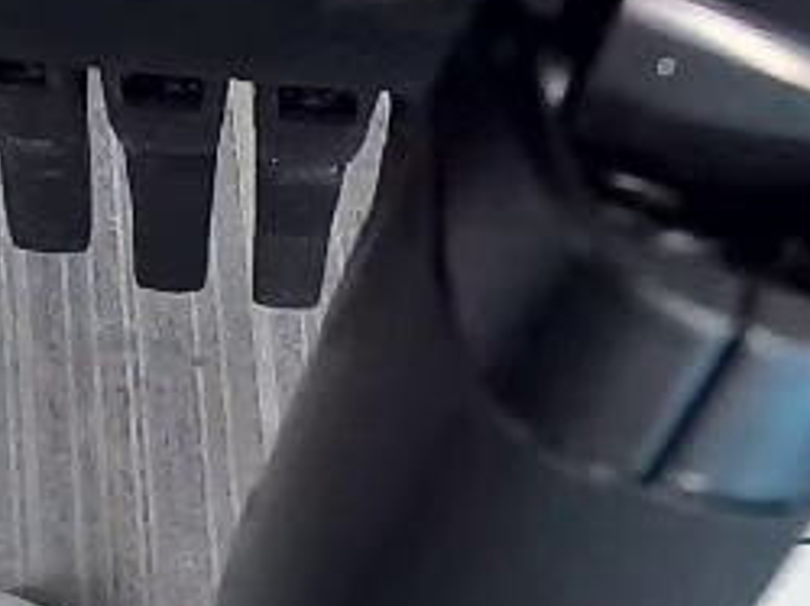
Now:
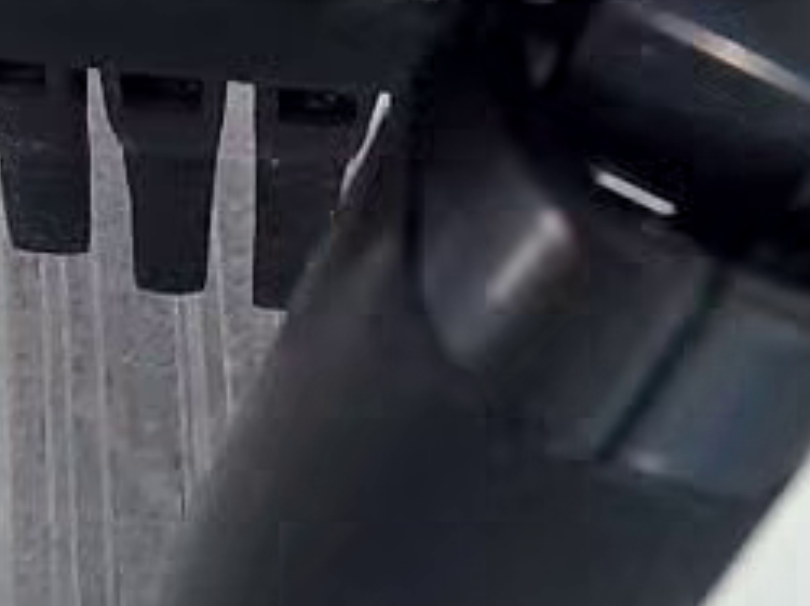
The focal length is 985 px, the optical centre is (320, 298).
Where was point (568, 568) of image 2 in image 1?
on the gripper
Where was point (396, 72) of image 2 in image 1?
on the gripper
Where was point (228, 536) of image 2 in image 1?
on the gripper
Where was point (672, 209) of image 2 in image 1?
on the gripper
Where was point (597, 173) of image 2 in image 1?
on the gripper
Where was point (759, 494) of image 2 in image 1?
on the gripper
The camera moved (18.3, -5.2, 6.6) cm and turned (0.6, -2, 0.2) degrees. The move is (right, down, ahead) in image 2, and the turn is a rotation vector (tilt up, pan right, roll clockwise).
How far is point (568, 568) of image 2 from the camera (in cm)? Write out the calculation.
In image 1: it moves with the camera, so can't triangulate
Estimated depth ~ 6.0 cm
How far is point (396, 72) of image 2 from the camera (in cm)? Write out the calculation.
In image 1: it moves with the camera, so can't triangulate
Estimated depth ~ 7.1 cm
